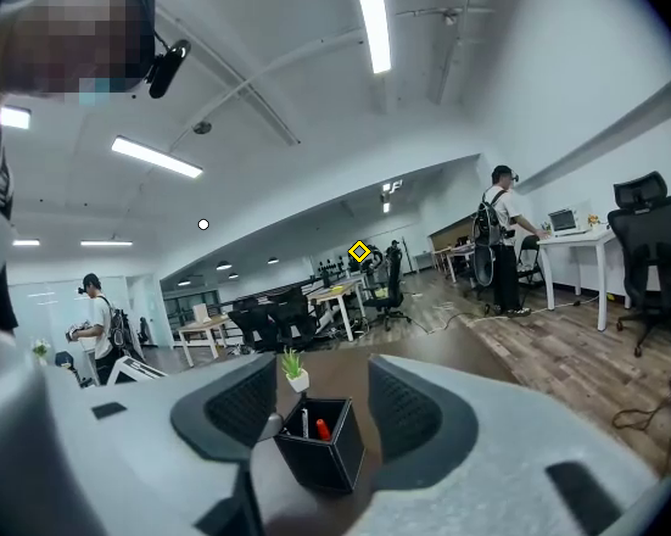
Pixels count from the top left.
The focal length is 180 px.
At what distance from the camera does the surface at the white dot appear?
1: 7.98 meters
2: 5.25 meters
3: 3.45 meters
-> 3
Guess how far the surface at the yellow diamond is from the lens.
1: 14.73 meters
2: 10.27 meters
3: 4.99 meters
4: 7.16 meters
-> 3
